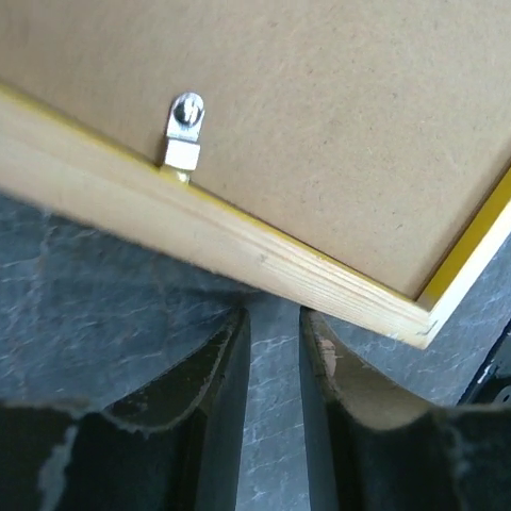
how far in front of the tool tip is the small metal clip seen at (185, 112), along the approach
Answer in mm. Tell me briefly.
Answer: Estimated 14mm.
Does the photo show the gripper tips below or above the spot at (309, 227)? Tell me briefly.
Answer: The gripper tips appear below the spot at (309, 227) in the photo.
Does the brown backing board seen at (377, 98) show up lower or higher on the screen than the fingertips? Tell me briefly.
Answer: In the 2D image, the brown backing board seen at (377, 98) appears higher than the fingertips.
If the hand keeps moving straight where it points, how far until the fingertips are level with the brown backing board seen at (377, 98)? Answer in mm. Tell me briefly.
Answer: 38mm more.
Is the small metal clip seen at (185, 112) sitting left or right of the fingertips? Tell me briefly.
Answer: Left, judging by the image.
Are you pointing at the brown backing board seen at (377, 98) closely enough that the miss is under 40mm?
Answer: No.
